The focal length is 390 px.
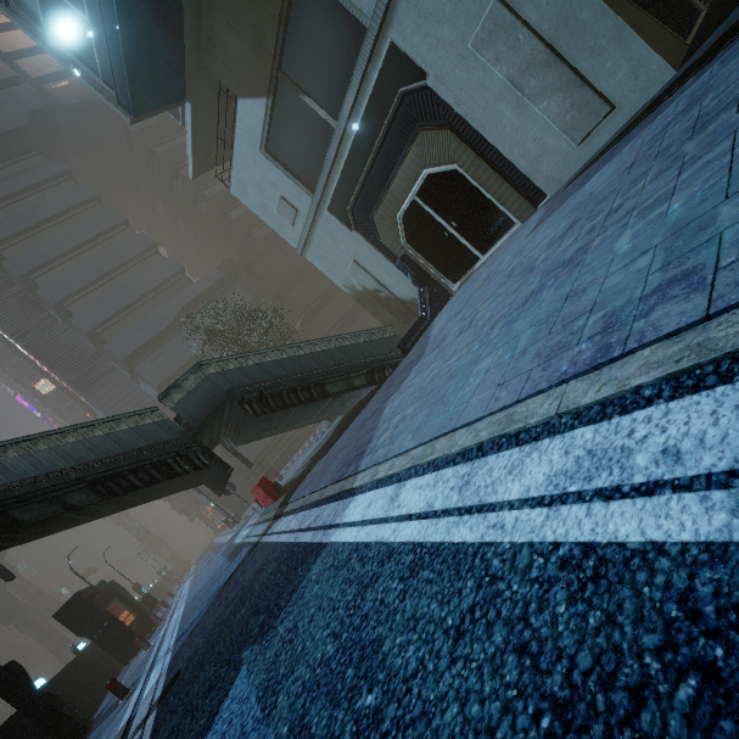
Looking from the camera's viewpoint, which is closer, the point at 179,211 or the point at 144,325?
the point at 144,325

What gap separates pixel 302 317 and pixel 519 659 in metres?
36.3

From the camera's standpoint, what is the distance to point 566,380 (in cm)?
243

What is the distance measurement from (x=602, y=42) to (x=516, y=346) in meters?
8.30

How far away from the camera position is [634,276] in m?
2.65

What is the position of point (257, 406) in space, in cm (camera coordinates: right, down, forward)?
(-295, 96, 1028)

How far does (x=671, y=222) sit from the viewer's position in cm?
279

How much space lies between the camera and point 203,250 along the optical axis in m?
44.5

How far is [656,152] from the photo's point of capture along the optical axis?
178 inches

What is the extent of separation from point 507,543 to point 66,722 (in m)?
15.7

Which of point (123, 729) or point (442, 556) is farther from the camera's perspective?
point (123, 729)

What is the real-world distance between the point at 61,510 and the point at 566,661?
10046mm

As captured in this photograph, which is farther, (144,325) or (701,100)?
(144,325)

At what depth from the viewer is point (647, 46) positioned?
7599mm

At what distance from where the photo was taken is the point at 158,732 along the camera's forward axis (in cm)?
467

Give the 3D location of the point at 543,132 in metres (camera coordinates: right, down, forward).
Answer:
(4.20, -5.73, 9.46)

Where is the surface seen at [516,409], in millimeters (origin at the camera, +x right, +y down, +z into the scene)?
(1049, 287, 2762)

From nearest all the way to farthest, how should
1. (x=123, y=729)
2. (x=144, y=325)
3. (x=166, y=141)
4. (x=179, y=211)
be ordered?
(x=123, y=729) → (x=144, y=325) → (x=166, y=141) → (x=179, y=211)

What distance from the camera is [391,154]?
39.5 feet

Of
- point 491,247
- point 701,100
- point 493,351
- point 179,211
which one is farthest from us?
point 179,211

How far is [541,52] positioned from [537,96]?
0.79 meters

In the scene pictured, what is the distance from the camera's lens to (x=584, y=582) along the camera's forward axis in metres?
1.35

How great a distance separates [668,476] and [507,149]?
1096 cm
